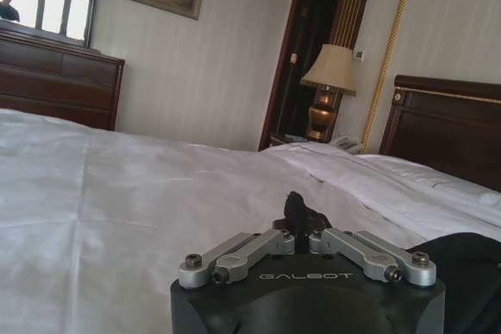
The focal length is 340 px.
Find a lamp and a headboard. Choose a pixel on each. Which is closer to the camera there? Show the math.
Lamp: pixel (330, 73), depth ≈ 243.5 cm
Headboard: pixel (484, 134), depth ≈ 176.5 cm
Comparison: 176.5 < 243.5
Closer: headboard
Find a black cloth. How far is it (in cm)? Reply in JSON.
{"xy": [9, 13], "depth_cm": 251.7}
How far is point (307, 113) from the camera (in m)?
3.836
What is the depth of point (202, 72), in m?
3.387
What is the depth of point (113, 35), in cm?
292.7
